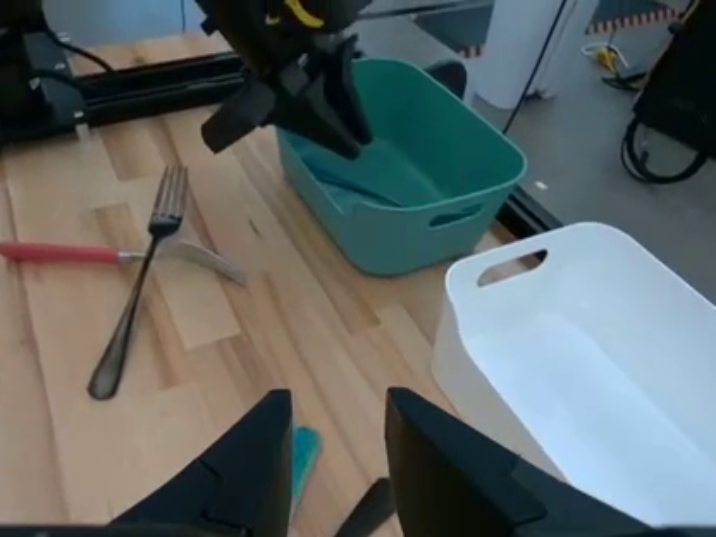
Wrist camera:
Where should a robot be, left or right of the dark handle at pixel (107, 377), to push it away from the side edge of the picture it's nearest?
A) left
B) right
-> A
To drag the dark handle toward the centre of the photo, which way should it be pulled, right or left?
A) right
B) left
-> A
